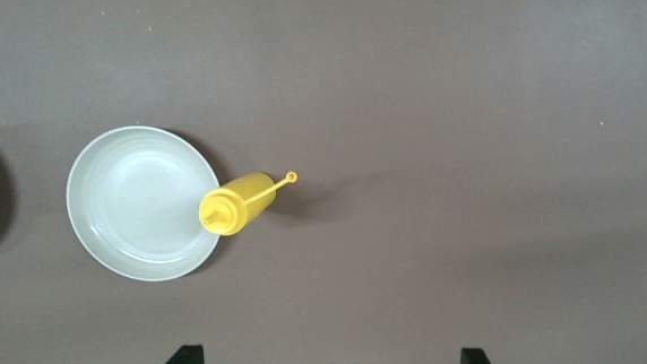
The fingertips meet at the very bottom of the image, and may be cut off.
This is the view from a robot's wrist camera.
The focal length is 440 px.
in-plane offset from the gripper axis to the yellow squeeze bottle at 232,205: left by 11.2 centimetres and up by 2.4 centimetres
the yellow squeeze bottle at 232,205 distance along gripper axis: 25.7 centimetres
